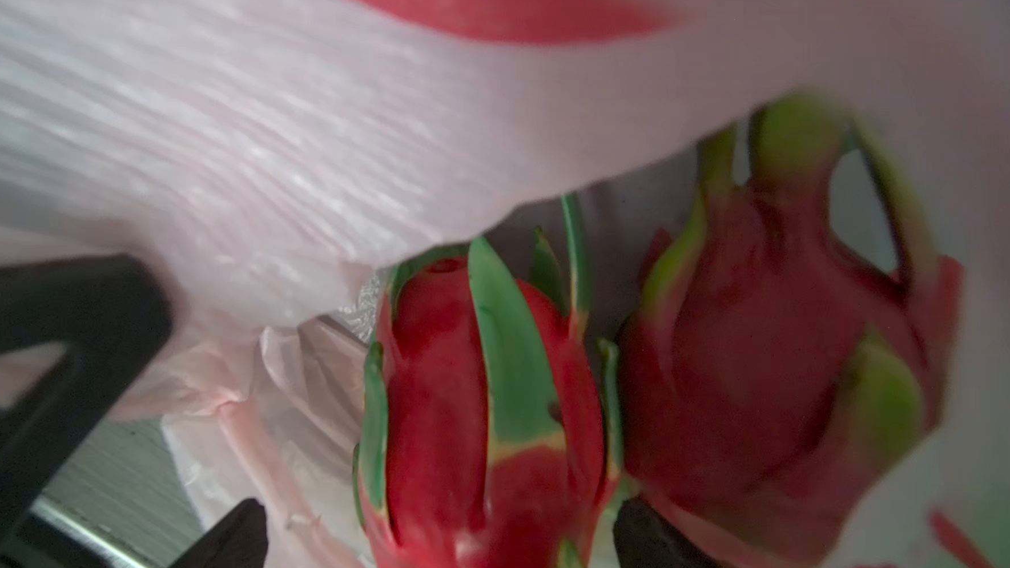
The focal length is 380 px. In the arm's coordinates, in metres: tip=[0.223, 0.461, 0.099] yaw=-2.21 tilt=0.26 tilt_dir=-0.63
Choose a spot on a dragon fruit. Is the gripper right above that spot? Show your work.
Dragon fruit: pixel (490, 447)
Spot straight below the gripper: (456, 515)
Offset right in the picture: about 0.007 m
Offset up in the picture: about 0.020 m
Picture right, in the arm's axes = (cos(yaw), sin(yaw)) = (cos(-2.21), sin(-2.21)) = (-0.597, -0.803)
Picture up, in the arm's axes = (-sin(yaw), cos(yaw)) = (0.803, -0.597)
Move = offset right * picture right + offset up * picture up = 0.007 * (-0.597, -0.803) + 0.020 * (0.803, -0.597) = (0.012, -0.018) m
Target = tip + move = (0.223, 0.461) + (0.012, -0.018) = (0.235, 0.443) m
Distance to move = sqrt(0.012^2 + (-0.018)^2) = 0.022 m
Lined up (within 0.02 m)? 0.022 >= 0.02, so no
